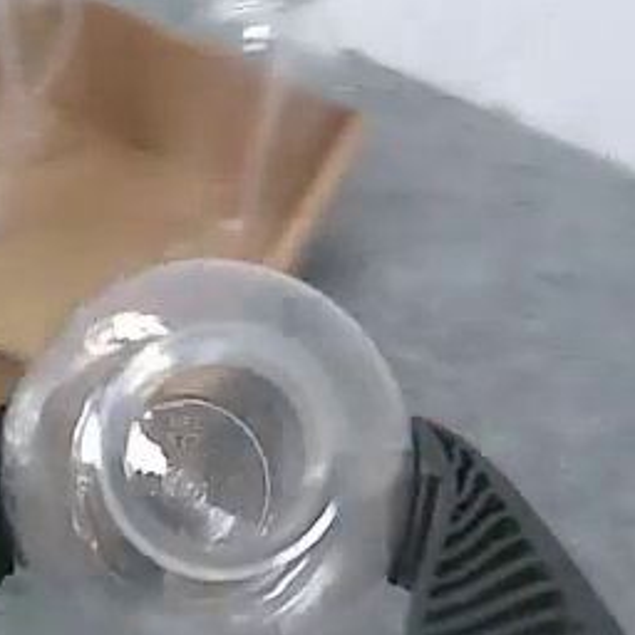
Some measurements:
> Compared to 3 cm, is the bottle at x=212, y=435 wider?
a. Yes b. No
a
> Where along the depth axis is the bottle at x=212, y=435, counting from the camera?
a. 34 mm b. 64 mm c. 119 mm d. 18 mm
c
